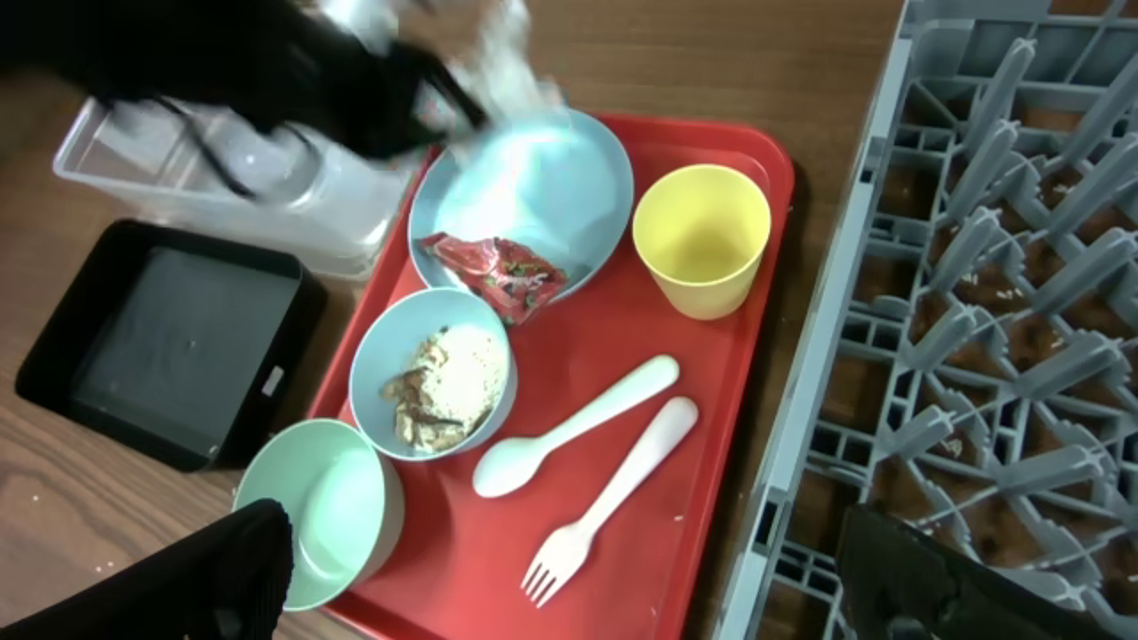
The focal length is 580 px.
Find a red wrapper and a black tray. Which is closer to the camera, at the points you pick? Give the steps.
Red wrapper: at (507, 274), depth: about 40.6 cm
Black tray: at (168, 349), depth: about 52.2 cm
Compare the depths: 40.6 < 52.2
Closer to the camera: red wrapper
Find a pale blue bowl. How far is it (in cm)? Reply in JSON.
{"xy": [539, 189], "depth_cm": 46.7}
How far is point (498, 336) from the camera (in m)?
0.41
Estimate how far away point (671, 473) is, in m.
0.36
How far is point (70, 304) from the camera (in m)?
0.53
